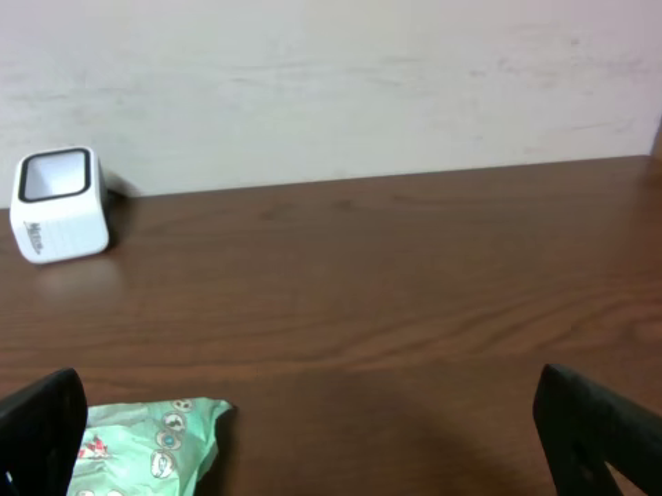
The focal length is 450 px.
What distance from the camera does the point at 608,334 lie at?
342 millimetres

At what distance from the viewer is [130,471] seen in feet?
0.68

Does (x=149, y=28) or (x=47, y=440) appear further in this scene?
(x=149, y=28)

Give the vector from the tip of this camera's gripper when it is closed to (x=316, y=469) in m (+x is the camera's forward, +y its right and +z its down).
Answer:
(0.158, -0.002, 0.091)

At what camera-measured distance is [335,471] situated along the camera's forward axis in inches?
9.91

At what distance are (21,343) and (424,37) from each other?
0.52 meters

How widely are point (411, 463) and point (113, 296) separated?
0.965ft

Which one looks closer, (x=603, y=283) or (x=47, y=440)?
(x=47, y=440)

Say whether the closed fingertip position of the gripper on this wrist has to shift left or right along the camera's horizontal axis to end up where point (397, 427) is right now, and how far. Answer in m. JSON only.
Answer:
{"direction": "right", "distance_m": 0.047}

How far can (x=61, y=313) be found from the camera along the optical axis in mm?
379

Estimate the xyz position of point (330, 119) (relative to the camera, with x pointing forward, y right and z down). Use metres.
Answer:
(0.564, -0.002, -0.162)

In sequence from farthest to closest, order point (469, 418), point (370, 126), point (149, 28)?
point (370, 126) > point (149, 28) > point (469, 418)

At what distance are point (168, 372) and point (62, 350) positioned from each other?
98mm

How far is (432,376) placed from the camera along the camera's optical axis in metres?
0.31

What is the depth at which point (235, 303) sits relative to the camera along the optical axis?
384 mm

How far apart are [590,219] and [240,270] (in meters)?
0.37

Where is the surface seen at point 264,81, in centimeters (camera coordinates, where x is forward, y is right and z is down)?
(53.1, -8.1, -20.0)

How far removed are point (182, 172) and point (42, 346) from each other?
0.30 meters

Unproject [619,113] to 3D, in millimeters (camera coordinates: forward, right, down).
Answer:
(606, 377, -176)

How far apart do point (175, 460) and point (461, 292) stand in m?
0.27

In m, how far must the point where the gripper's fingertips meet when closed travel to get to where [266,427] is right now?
0.20

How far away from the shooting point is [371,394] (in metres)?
0.30

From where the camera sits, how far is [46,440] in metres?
0.08

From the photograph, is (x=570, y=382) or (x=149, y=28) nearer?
(x=570, y=382)

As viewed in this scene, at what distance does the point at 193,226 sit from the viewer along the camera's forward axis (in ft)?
1.67

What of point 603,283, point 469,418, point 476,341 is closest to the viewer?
point 469,418

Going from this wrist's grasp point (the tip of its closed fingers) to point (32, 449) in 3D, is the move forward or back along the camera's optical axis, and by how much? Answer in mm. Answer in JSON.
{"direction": "back", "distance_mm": 21}
